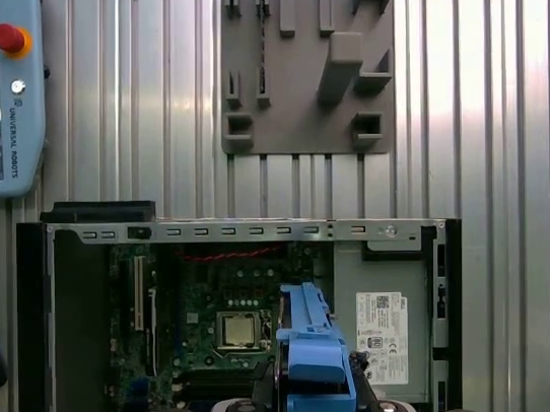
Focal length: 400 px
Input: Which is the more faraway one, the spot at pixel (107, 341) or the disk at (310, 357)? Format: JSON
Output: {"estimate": "spot at pixel (107, 341)"}
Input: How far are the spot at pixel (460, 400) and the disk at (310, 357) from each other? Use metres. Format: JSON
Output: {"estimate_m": 0.254}
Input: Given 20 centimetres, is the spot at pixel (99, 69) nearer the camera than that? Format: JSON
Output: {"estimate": false}
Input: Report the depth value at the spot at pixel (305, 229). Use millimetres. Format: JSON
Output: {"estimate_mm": 320}
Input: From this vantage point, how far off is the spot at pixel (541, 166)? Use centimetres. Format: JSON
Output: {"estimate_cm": 48.2}
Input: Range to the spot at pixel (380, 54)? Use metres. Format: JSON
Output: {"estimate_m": 0.483}
